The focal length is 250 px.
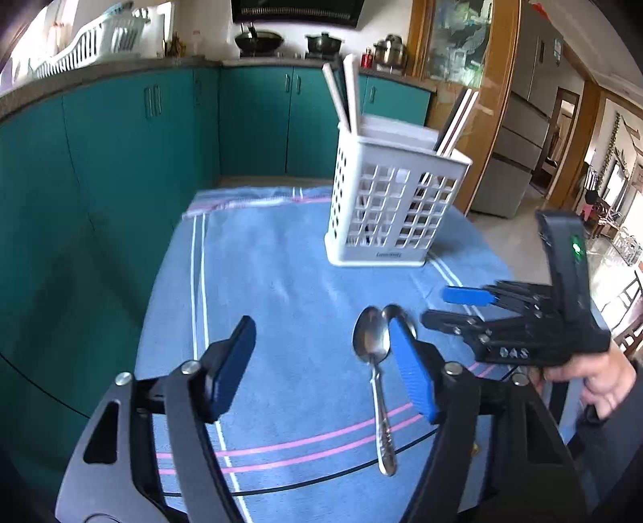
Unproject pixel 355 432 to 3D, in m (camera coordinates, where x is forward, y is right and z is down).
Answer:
(0.158, 0.026, 0.141)

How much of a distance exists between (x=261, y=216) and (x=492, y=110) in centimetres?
110.4

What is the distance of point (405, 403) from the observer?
0.590 feet

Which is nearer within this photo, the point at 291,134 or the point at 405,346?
the point at 405,346

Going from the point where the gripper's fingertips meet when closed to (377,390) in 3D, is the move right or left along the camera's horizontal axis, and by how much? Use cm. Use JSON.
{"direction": "right", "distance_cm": 4.8}

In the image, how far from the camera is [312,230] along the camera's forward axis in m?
0.344

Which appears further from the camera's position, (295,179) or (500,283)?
(295,179)

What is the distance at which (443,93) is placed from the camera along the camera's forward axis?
3.641ft

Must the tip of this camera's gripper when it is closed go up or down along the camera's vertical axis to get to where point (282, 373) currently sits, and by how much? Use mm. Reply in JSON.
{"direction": "down", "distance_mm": 65}

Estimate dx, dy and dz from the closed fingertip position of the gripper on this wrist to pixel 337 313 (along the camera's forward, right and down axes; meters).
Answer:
(0.116, 0.016, 0.024)

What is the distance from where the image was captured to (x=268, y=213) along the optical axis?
36.0 cm

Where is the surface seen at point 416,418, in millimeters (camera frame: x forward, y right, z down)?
(169, 81, 141)

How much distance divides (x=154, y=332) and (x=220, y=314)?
7.5 cm

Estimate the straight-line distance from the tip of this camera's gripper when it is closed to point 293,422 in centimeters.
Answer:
10.2

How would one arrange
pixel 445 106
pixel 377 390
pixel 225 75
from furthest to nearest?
pixel 445 106 > pixel 225 75 > pixel 377 390

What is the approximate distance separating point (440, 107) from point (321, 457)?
162.0 centimetres

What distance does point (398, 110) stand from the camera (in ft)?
4.129

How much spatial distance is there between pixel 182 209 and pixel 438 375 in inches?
41.51

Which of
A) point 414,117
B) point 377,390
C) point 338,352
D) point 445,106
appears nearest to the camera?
point 377,390

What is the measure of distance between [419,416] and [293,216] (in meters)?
0.304

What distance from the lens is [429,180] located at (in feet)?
0.750

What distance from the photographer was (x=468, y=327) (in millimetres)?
161

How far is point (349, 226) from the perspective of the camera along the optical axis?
26.0 cm

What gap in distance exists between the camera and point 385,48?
4.000 feet

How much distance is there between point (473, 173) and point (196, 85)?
132.4 centimetres

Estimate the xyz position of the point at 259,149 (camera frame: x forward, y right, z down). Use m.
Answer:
(1.361, -0.378, -0.640)
